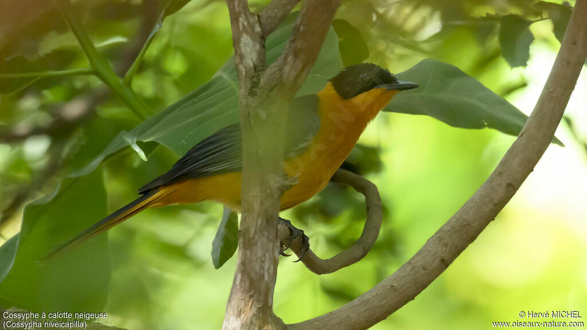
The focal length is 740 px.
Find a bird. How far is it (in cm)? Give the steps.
Pixel: (301, 154)
Edge pixels: (46, 256), (413, 83)
Span in the image = √((413 − 46)² + (256 − 83)²) = 406 px
Physical span ≈ 20.0 cm
Distance = focal length × physical span / span in the image = 740 × 20.0 / 406 = 36.5 cm
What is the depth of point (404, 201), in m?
0.406
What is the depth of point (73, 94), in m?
0.429
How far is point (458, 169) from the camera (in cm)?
39.1
